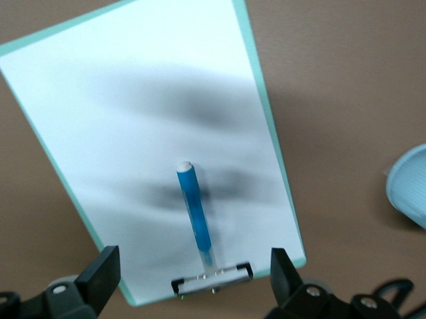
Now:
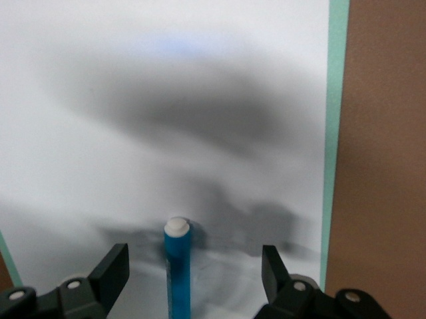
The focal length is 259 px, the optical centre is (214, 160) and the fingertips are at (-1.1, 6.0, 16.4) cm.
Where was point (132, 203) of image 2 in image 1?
[153, 159]
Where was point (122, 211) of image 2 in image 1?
[148, 167]
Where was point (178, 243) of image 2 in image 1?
[187, 178]
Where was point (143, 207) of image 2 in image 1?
[160, 160]
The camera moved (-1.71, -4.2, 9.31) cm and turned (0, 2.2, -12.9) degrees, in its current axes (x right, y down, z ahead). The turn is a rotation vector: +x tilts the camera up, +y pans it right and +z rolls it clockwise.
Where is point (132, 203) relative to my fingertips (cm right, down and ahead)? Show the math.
Match in image 1: (153, 159)
Lens distortion: small
Corrected for the turn = (153, 159) rotated by (0, -2.2, 12.9) degrees = (144, 144)
Parallax in y = 144 − 203 = -59 px
Pixels from centre = 144 − 160 = -16 px
Depth = (focal length × move down − pixels from centre × move ahead) ÷ parallax = (259 × (-4.2) − (-16) × 9.31) ÷ (-59) = (-1087.8 − (-148.96)) ÷ (-59) = -938.84 ÷ (-59) = 15.9 cm
Right of the camera = (x − centre x) × depth ÷ focal length = (132 − 214) × 15.9 ÷ 259 = -5.0 cm
Down from the camera = (y − centre y) × depth ÷ focal length = (203 − 160) × 15.9 ÷ 259 = 2.6 cm
From the fingertips = (right, down, depth) − fingertips = (-5.0, 2.6, 15.9) − (-1.1, 6.0, 16.4) = (-3.9, -3.4, -0.5) cm
Between the fingers? no
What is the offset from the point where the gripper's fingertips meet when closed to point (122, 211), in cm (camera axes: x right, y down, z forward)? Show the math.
Match in image 1: (148, 167)
Lens distortion: small
Corrected for the turn = (148, 167) rotated by (0, -2.2, 12.9) degrees = (137, 151)
Parallax in y = 151 − 211 = -60 px
Pixels from centre = 151 − 160 = -9 px
Depth = (focal length × move down − pixels from centre × move ahead) ÷ parallax = (259 × (-4.2) − (-9) × 9.31) ÷ (-60) = (-1087.8 − (-83.79)) ÷ (-60) = -1004.01 ÷ (-60) = 16.7 cm
Right of the camera = (x − centre x) × depth ÷ focal length = (122 − 214) × 16.7 ÷ 259 = -5.9 cm
Down from the camera = (y − centre y) × depth ÷ focal length = (211 − 160) × 16.7 ÷ 259 = 3.3 cm
From the fingertips = (right, down, depth) − fingertips = (-5.9, 3.3, 16.7) − (-1.1, 6.0, 16.4) = (-4.8, -2.7, 0.3) cm
Between the fingers? no
